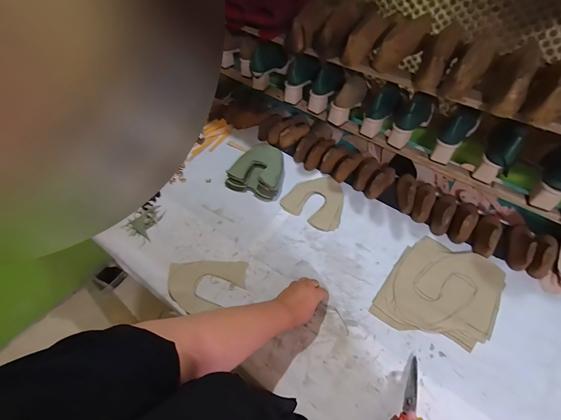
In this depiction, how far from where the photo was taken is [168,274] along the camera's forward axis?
0.729m

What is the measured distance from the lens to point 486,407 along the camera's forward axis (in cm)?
53.1

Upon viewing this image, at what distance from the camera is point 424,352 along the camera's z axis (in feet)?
1.908

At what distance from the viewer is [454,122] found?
2.208ft

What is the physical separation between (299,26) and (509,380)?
903 millimetres

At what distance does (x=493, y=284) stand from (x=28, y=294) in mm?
1867

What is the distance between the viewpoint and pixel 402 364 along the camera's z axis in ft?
1.876

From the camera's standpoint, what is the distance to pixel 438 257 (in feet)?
2.292

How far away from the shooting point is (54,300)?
1479 mm

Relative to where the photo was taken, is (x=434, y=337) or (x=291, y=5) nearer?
(x=434, y=337)

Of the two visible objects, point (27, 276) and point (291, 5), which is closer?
point (291, 5)

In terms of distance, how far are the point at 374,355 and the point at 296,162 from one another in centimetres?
59.3

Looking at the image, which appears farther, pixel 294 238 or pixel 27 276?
pixel 27 276

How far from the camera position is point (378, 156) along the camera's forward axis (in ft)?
3.632

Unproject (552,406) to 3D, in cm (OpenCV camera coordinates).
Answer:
(50.4, 36.6, 51.9)

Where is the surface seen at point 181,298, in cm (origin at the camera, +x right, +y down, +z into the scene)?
(-24.3, 21.7, 68.7)

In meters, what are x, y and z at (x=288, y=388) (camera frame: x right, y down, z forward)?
(0.016, 0.361, 0.566)

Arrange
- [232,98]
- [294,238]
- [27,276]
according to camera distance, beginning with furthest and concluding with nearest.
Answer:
[27,276], [232,98], [294,238]

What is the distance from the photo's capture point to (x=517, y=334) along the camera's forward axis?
594 mm

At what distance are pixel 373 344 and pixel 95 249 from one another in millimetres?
1426

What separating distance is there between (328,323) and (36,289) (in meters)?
1.497

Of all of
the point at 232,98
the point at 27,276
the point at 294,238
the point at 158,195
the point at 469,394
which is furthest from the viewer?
the point at 27,276

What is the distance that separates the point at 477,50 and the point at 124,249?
0.940 meters
